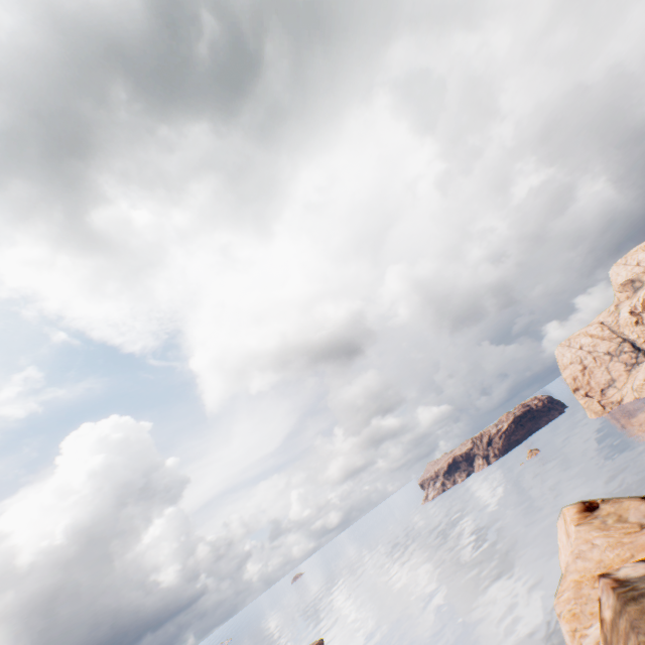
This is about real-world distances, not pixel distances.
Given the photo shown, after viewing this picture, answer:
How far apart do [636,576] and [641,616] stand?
4.25 ft

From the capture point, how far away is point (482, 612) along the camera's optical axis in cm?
5762

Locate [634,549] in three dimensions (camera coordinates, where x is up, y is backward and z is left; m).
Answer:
(-9.28, -13.17, -12.74)

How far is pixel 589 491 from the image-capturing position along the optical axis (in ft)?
237

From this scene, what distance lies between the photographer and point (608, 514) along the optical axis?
1723 centimetres

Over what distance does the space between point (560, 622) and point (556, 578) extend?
55937 millimetres

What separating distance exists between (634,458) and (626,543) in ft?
276

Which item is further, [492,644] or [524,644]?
[492,644]

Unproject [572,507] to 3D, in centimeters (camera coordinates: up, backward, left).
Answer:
(-1163, -2028, -1575)

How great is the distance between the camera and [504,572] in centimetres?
6462

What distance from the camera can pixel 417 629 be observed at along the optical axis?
67.2m

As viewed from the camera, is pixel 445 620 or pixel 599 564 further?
pixel 445 620

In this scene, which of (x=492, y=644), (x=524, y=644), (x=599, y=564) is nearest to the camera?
(x=599, y=564)

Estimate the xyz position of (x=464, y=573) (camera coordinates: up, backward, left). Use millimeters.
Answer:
(-59354, -76125, -33424)

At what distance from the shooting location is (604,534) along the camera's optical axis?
15.3m

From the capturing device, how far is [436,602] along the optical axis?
238ft

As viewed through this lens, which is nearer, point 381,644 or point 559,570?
point 559,570

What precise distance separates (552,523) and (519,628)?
30335 mm

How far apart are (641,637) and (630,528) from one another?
15294 mm

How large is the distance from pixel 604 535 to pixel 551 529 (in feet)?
235

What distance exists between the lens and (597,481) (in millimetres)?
74062

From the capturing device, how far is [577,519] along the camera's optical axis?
1795cm

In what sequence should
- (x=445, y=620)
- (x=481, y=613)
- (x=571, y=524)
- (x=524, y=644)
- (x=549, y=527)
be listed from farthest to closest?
(x=549, y=527)
(x=445, y=620)
(x=481, y=613)
(x=524, y=644)
(x=571, y=524)
